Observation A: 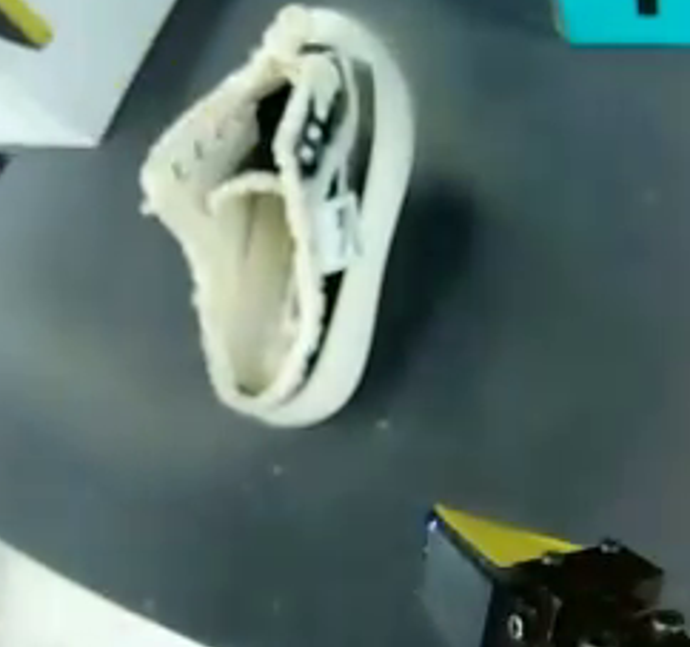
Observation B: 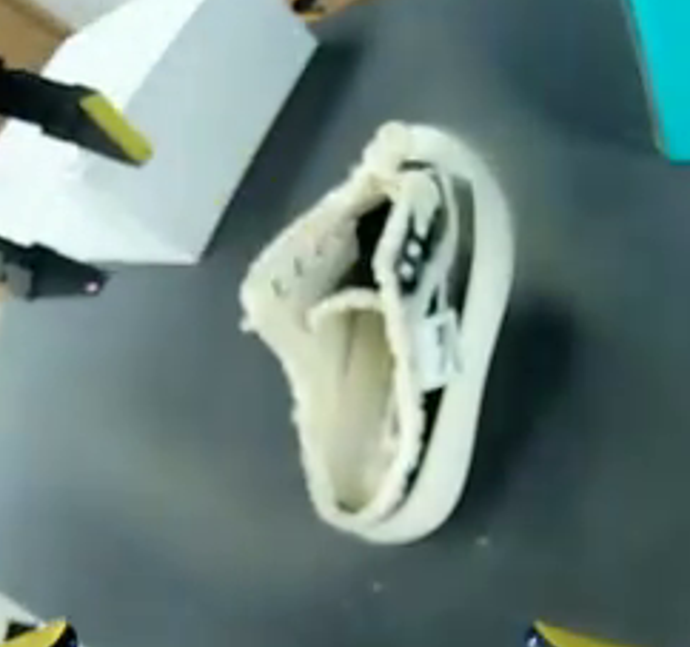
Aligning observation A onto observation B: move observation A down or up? down
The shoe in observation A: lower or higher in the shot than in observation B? higher
